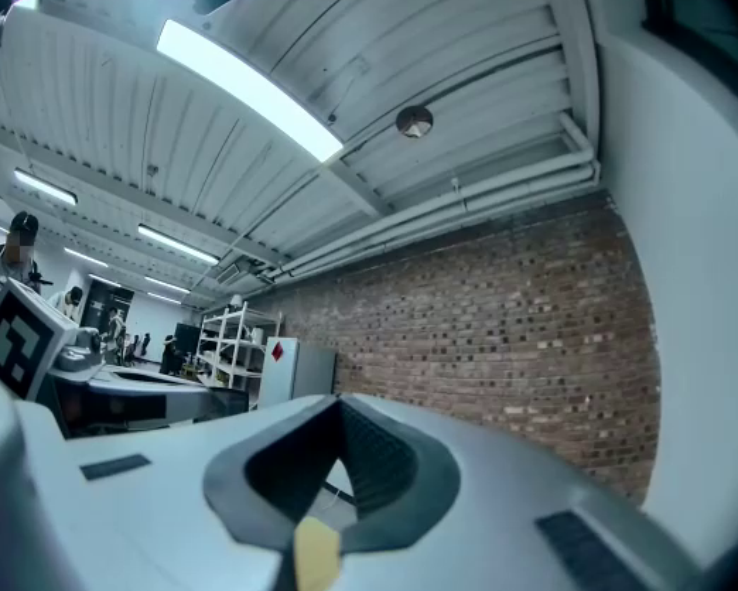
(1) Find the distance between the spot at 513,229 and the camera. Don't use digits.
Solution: one hundred forty-seven centimetres
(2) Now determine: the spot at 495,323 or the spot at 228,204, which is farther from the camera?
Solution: the spot at 228,204
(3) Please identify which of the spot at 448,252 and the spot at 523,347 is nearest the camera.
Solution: the spot at 523,347
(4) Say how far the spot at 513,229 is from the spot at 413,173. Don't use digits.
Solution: ninety-one centimetres
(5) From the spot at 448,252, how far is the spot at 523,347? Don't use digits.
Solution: ninety-three centimetres
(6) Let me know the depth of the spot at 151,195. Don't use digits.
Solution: one hundred fifty-five centimetres
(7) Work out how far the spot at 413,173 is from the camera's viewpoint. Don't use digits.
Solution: one hundred sixty-two centimetres
